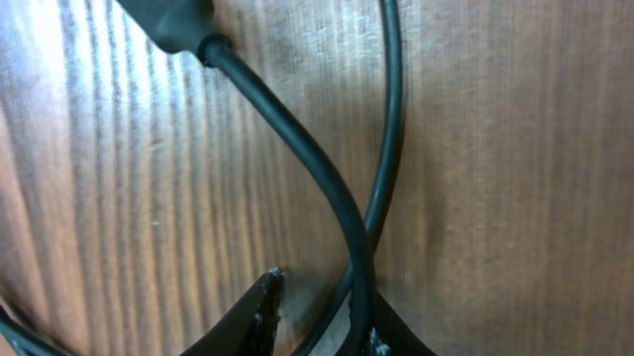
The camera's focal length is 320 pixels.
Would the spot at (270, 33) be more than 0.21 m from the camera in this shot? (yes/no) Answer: no
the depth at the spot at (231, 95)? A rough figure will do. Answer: 0.09 m
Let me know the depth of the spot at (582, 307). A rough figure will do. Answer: 0.10 m
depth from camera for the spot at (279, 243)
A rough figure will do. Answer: 0.10 m
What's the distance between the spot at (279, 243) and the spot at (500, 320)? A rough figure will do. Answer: 0.07 m
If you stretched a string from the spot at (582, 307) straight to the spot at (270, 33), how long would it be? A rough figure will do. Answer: 0.12 m
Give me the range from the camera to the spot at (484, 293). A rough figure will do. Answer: 0.10 m
